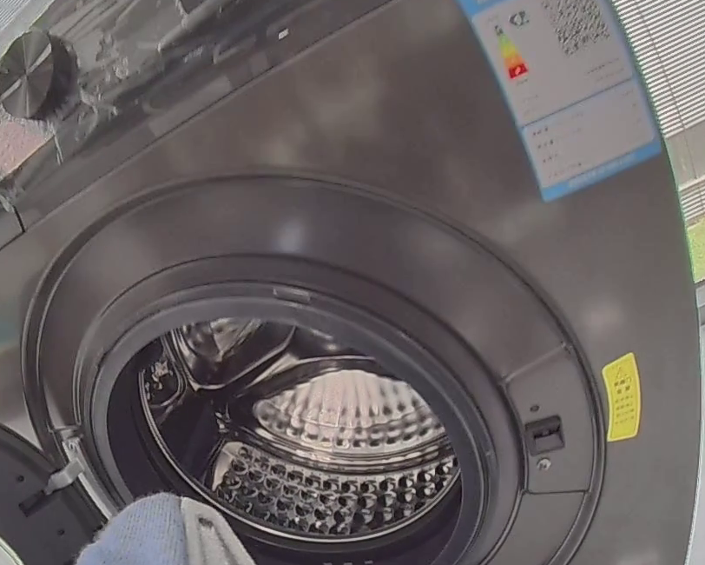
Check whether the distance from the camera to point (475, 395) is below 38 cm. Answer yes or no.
Yes.
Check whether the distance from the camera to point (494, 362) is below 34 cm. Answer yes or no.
Yes.
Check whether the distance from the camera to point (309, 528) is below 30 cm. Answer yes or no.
No.
